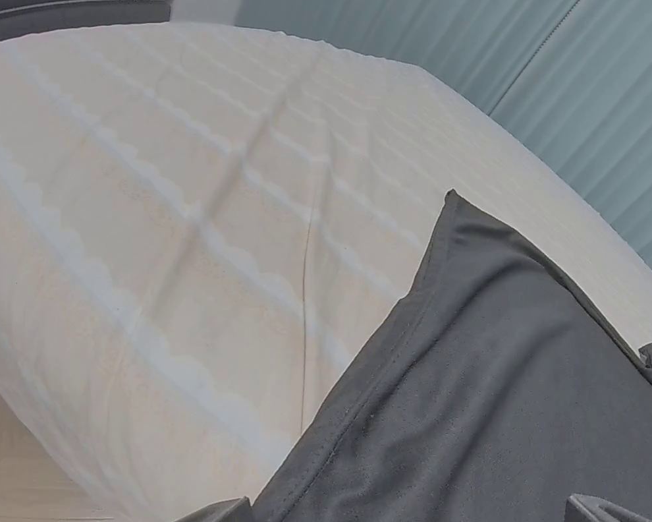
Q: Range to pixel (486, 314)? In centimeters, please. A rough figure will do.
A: 26 centimeters
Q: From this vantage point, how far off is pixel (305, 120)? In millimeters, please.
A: 400 millimeters
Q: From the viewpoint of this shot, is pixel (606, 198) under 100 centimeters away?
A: no
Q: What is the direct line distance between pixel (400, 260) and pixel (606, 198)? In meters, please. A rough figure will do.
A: 1.63 meters
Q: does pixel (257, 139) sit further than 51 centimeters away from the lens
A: no
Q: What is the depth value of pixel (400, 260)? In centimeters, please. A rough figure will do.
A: 28 centimeters
